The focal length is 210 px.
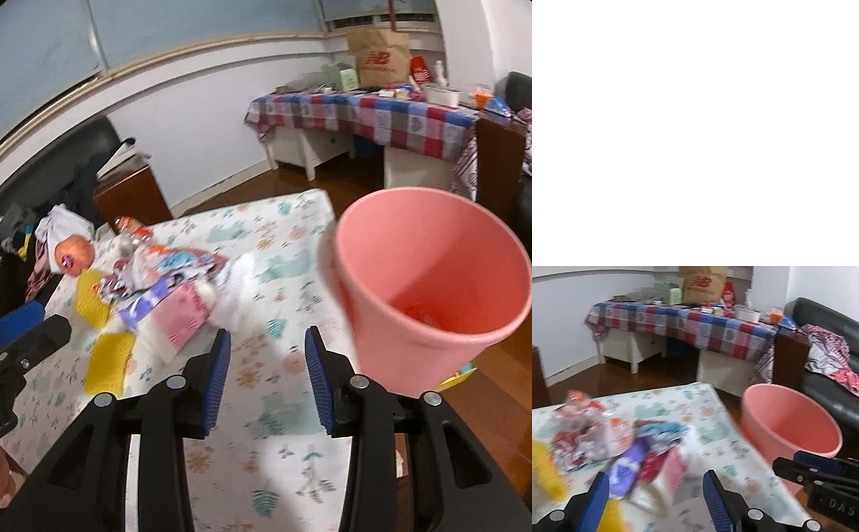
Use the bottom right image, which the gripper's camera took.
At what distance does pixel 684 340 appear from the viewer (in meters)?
1.219

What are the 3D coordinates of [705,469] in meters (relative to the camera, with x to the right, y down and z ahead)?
(0.017, 0.099, 0.282)

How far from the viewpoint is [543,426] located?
28.8 centimetres

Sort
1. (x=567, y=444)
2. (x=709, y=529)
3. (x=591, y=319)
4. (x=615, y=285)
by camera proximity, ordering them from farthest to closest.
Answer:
(x=615, y=285), (x=591, y=319), (x=567, y=444), (x=709, y=529)

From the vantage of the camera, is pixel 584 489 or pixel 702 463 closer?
pixel 584 489

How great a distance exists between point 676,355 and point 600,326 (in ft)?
2.381

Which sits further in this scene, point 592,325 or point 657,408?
point 592,325

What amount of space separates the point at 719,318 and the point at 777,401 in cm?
78.3

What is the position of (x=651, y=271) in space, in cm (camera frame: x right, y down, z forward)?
(-37.9, -132.3, 181.6)

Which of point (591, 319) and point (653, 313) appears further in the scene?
point (591, 319)

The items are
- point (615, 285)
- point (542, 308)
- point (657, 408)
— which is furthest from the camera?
point (615, 285)

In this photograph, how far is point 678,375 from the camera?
5.268 feet

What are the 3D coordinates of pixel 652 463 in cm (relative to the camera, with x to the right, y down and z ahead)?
(-5.3, 7.9, 24.4)

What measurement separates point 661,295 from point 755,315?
70.6cm

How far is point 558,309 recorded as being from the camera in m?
1.107

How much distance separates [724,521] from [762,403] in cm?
41.5

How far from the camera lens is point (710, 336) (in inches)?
44.66

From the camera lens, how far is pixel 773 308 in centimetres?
131.2

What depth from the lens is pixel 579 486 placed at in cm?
21.8

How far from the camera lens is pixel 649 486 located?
0.687 feet

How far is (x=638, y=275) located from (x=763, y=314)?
1192 mm

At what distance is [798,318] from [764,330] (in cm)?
49.7

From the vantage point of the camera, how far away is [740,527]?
2.69 inches
